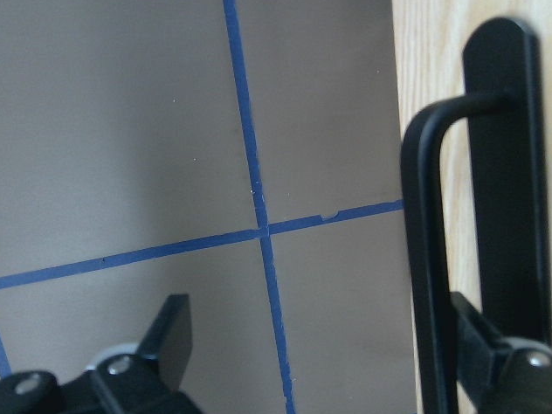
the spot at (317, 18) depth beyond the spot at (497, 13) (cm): 19
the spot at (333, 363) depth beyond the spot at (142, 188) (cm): 6
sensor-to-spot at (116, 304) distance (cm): 36
